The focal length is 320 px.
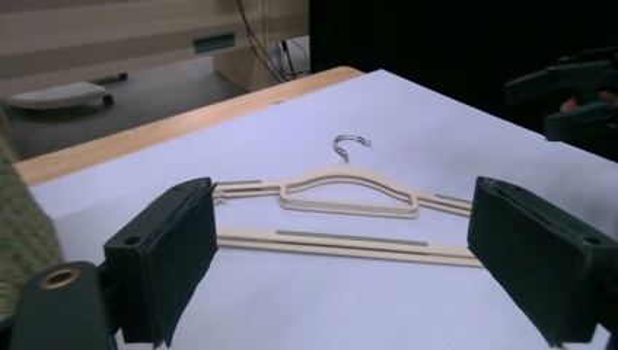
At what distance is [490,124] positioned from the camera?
0.519 meters

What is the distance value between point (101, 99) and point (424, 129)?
6.101 ft

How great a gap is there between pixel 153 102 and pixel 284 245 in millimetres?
1741

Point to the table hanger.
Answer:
(350, 209)

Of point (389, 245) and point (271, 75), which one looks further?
point (271, 75)

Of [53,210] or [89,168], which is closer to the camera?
[53,210]

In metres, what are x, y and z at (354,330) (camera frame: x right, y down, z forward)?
(0.036, 0.123, 0.249)

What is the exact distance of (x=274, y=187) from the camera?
368 mm

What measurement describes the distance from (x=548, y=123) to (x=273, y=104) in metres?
0.420

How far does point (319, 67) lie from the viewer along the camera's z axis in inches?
61.01

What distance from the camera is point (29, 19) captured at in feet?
3.439

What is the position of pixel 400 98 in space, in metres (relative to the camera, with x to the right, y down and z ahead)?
(0.166, -0.140, 0.578)

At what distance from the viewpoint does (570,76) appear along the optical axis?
0.304m

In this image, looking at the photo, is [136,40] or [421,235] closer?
[421,235]

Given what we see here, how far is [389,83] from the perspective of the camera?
2.054ft

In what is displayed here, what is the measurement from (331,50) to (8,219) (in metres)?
1.455

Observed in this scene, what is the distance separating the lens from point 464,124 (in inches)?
20.24

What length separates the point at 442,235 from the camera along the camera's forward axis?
330 millimetres
